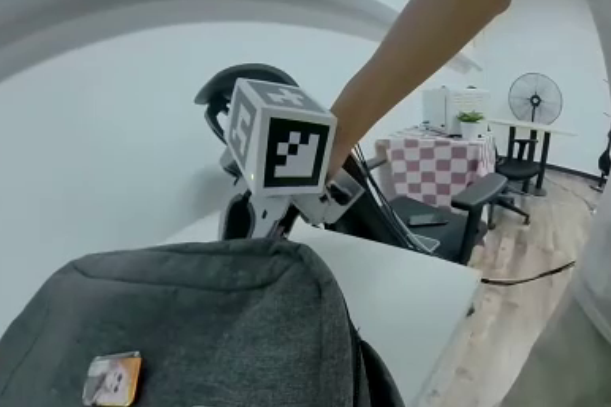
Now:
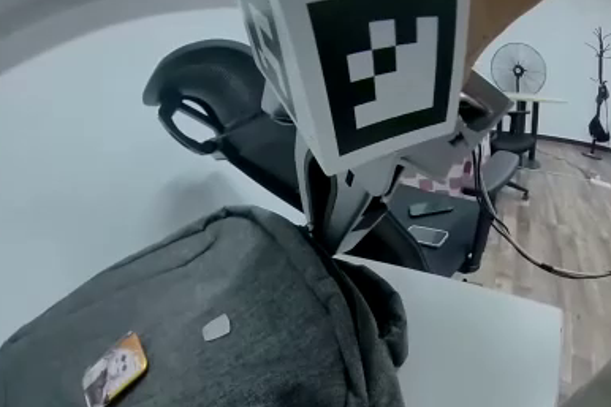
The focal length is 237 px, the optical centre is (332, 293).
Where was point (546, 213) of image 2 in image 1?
[545, 238]
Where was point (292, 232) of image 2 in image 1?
moved
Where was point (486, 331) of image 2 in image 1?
[417, 277]
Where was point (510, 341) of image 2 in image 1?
[432, 283]
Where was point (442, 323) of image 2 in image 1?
[389, 271]
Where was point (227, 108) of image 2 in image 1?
hidden
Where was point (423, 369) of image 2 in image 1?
[370, 293]
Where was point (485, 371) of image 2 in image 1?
[409, 297]
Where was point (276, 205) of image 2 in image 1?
hidden
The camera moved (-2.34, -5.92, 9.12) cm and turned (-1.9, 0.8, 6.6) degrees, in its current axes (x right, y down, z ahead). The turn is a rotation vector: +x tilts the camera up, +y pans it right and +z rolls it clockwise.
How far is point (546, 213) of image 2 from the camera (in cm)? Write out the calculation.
Match in image 1: (545, 238)
Lens distortion: too large to triangulate
Depth by eye ≈ 124.9 cm
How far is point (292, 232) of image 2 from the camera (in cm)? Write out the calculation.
Match in image 1: it moved, so can't triangulate
Depth by eye ≈ 15.8 cm
